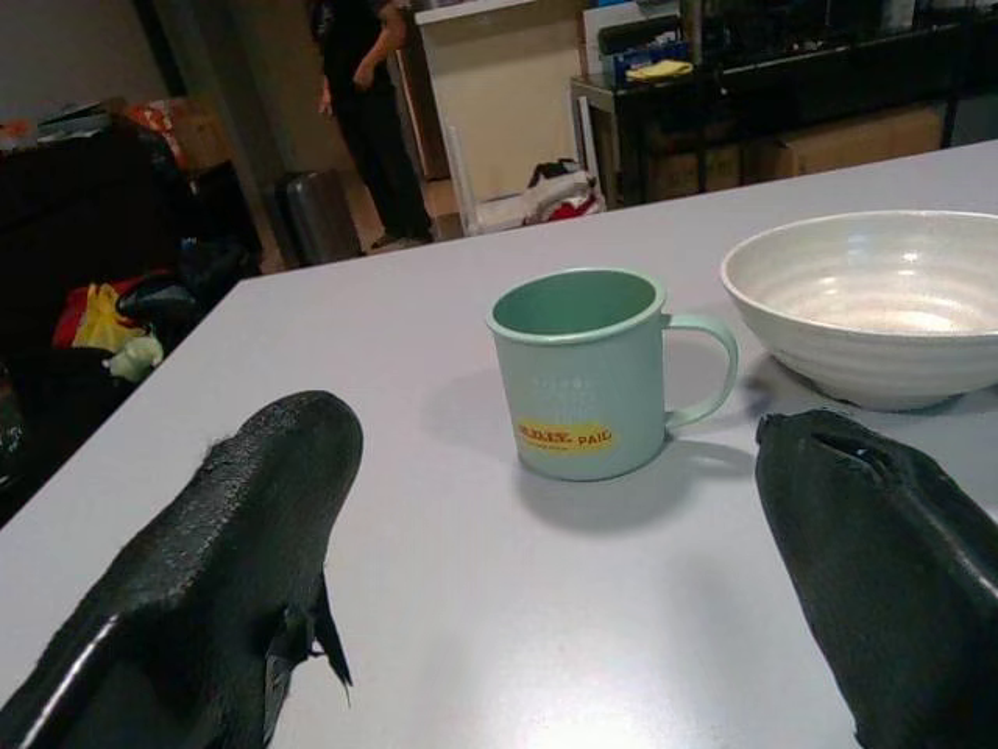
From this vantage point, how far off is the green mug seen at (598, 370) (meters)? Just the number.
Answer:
0.262
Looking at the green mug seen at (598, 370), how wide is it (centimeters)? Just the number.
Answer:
10.3
